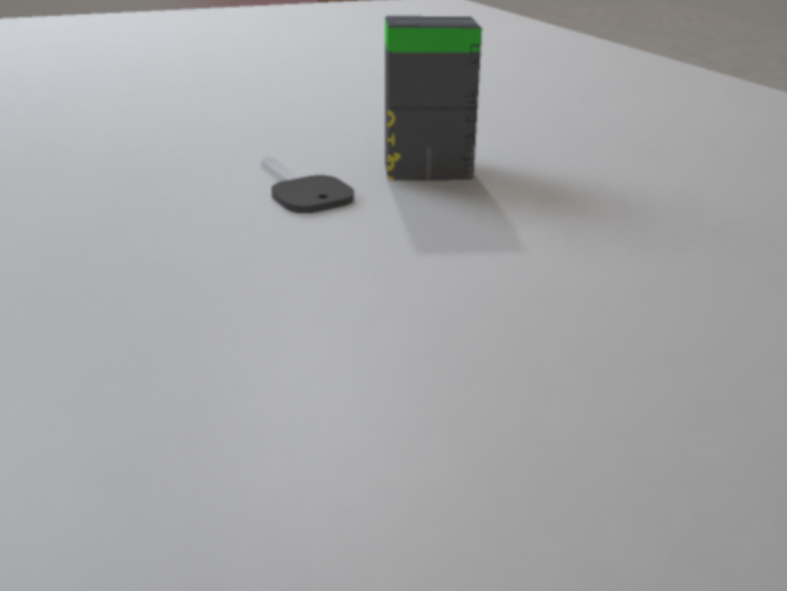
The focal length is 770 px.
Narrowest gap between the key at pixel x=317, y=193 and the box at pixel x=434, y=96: 19 mm
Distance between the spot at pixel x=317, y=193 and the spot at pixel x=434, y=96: 58 mm
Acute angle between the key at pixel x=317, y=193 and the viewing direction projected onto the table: 32°
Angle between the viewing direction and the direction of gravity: 60°
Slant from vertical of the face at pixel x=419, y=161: 0°
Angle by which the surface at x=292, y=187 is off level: 2°
